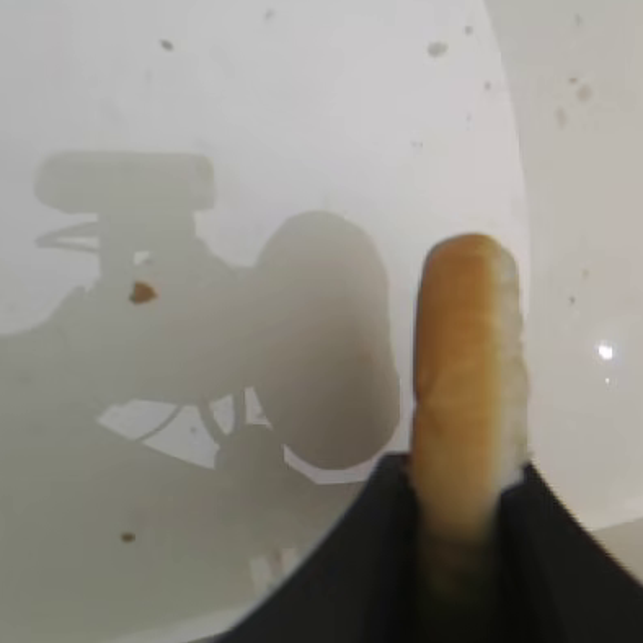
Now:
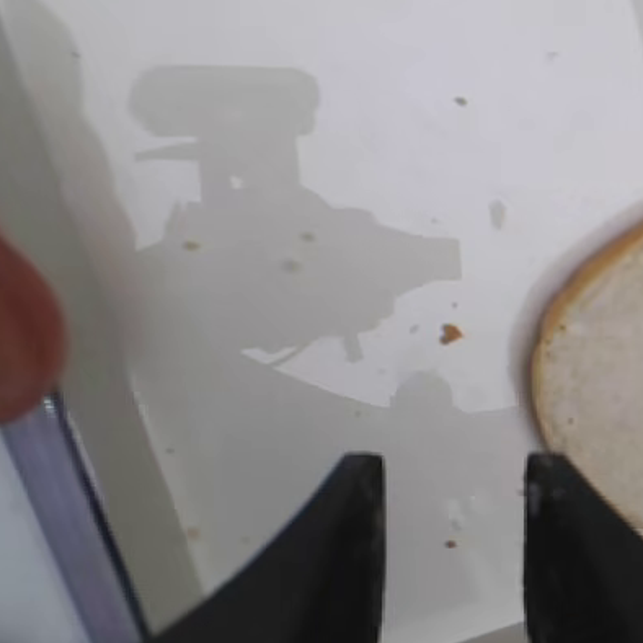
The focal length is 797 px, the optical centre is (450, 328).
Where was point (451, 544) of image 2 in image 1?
[133, 535]
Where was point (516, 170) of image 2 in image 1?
[223, 127]
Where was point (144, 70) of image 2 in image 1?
out of view
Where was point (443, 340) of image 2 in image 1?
[132, 300]
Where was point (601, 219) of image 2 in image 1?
[316, 192]
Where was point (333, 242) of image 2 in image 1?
[5, 175]
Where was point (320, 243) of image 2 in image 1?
out of view
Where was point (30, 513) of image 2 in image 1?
out of view
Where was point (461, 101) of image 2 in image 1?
[161, 46]
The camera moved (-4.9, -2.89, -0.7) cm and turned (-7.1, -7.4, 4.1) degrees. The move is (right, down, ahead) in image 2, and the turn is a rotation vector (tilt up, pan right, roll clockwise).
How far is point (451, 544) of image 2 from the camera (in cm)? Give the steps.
Same point in image 1: (133, 535)
Lens distortion: small
Without the rotation = (133, 535) rotated by (7.1, 7.4, -4.1) degrees = (264, 443)
Parallax in x = 264 - 451 = -187 px
Pixels from centre = 264 - 450 = -186 px
Depth = (focal length · move right - pixels from centre · move ahead) / parallax = (797 · (-4.9) - (-186) · (-0.7)) / (-187) = (-3905.3 - 130.2) / (-187) = -4035.5 / (-187) = 21.6 cm
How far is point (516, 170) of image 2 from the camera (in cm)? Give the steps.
Same point in image 1: (223, 127)
Lens distortion: small
Without the rotation = (223, 127) rotated by (7.1, 7.4, -4.1) degrees = (307, 39)
Parallax in x = 307 - 516 = -209 px
Pixels from centre = 307 - 450 = -143 px
Depth = (focal length · move right - pixels from centre · move ahead) / parallax = (797 · (-4.9) - (-143) · (-0.7)) / (-209) = (-3905.3 - 100.1) / (-209) = -4005.4 / (-209) = 19.2 cm
